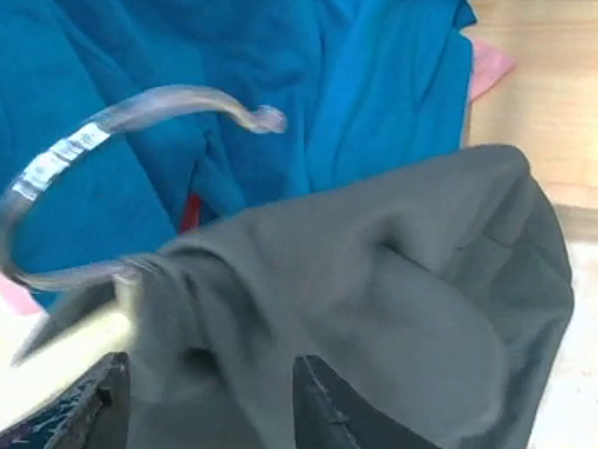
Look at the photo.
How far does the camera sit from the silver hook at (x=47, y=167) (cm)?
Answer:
24.9 centimeters or so.
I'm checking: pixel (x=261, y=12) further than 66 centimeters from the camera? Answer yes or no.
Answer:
No.
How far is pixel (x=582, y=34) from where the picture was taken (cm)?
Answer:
Close to 57.1 centimeters.
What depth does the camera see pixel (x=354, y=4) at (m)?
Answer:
Somewhere near 0.539 meters.
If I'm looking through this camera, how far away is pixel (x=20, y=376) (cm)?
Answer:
The depth is 14.9 centimeters.
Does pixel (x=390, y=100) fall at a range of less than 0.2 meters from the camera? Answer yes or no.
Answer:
No.
